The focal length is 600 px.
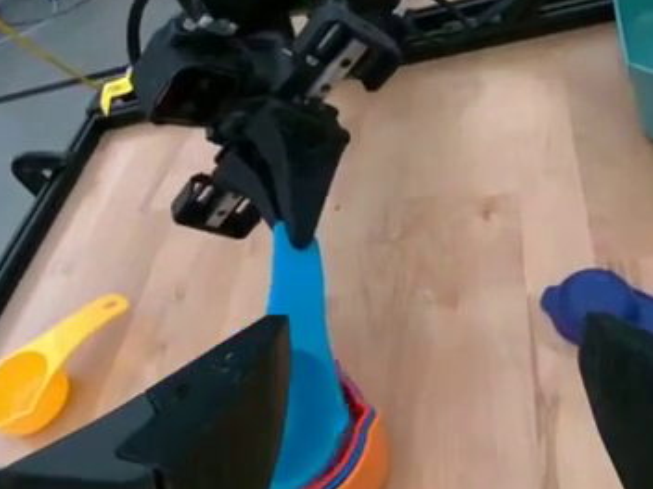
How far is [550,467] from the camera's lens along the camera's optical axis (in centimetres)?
32.2

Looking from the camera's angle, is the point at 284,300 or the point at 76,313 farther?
the point at 76,313

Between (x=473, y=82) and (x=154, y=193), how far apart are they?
13.33 inches

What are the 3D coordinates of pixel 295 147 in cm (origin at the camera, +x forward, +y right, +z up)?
(34.7, -1.7, 5.6)

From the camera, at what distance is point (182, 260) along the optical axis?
0.551 m

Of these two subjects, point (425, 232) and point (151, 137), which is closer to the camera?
point (425, 232)

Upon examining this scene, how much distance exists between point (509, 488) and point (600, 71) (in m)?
0.366

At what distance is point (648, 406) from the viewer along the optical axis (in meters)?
0.079

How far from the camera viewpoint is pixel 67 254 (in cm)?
62.0

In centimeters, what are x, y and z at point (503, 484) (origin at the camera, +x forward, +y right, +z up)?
(32.6, 9.8, -13.3)

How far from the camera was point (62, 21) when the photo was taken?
3578mm

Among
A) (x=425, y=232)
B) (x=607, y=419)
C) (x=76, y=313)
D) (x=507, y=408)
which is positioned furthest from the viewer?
(x=76, y=313)

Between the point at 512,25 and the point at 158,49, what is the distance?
0.369m

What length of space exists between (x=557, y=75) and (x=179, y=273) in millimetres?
380

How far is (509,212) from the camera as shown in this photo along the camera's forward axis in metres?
0.444

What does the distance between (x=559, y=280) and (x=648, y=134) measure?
14.2cm

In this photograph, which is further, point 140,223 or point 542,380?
point 140,223

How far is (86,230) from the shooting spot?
635mm

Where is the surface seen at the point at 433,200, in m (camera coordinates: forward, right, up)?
(0.481, 0.087, 0.035)

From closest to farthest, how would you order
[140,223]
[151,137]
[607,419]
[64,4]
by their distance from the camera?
[607,419], [140,223], [151,137], [64,4]

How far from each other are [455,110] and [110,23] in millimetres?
3217

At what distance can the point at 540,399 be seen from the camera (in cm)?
34.7

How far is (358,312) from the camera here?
44.1cm
